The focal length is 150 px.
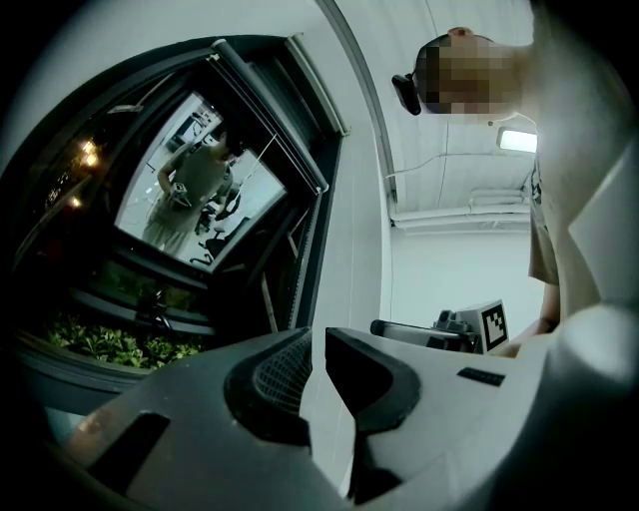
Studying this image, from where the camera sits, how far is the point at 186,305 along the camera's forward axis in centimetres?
64.8

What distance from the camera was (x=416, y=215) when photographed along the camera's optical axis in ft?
5.570

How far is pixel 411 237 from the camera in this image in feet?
6.811

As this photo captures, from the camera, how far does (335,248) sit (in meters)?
0.619

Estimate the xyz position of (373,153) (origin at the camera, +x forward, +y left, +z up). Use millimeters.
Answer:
(759, -306, 608)

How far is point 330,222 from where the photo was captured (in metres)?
0.690

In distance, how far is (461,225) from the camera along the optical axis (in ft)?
5.716

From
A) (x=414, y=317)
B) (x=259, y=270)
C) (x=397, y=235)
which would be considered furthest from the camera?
(x=397, y=235)

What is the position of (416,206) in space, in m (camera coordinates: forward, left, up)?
(2.037, -1.460, 0.779)

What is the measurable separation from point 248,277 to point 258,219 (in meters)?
0.373

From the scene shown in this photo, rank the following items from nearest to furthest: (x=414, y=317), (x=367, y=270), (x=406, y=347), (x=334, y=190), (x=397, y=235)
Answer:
(x=406, y=347), (x=367, y=270), (x=334, y=190), (x=414, y=317), (x=397, y=235)

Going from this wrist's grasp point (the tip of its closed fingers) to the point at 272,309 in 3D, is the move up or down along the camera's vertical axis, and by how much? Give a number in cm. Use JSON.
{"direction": "down", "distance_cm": 15.5}

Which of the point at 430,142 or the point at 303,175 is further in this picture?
the point at 430,142

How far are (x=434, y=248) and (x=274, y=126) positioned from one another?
231.8 centimetres

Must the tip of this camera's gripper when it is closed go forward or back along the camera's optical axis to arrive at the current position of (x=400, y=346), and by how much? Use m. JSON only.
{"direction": "back", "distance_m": 0.047}

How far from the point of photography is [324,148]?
966mm

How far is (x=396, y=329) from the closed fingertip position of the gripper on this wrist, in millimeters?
106

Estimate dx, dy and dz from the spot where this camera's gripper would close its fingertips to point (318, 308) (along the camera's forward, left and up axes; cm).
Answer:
(43.6, 2.1, -14.2)

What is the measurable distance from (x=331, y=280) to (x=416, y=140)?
1706 mm

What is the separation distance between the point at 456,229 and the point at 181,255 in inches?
119.34

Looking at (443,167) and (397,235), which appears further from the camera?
(397,235)

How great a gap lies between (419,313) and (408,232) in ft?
3.900

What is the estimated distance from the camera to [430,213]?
1.616m

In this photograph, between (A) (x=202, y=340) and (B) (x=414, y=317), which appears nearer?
(A) (x=202, y=340)

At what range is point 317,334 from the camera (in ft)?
1.655

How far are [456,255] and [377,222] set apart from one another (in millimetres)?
1996

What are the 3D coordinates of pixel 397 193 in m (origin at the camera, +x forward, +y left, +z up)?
(1.664, -0.936, 0.783)
